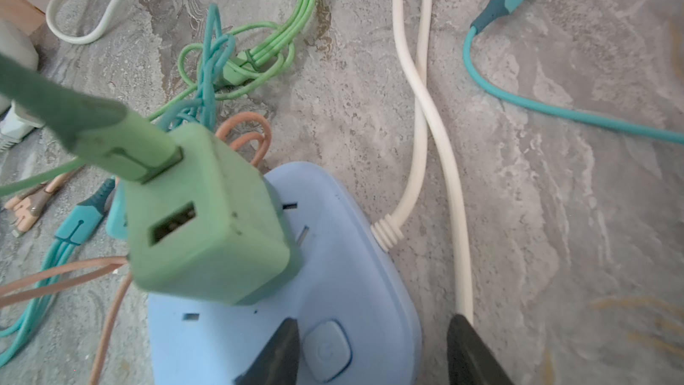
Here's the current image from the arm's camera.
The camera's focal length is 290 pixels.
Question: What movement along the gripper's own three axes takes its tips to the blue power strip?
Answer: left by 5 millimetres, up by 3 millimetres, forward by 8 millimetres

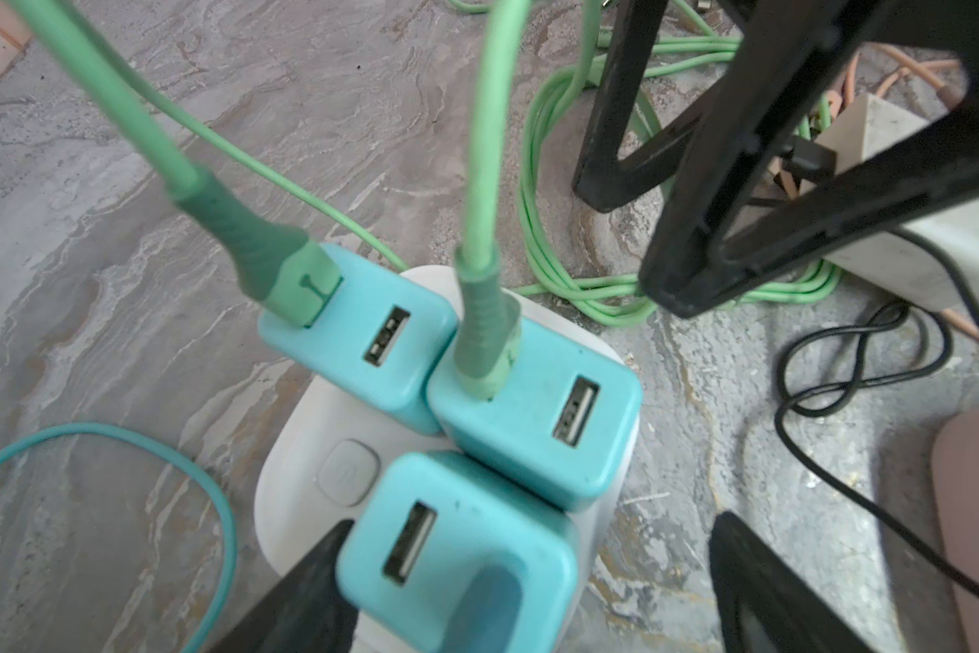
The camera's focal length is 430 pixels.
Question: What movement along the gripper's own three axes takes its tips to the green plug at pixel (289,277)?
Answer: left by 46 millimetres, up by 53 millimetres, forward by 13 millimetres

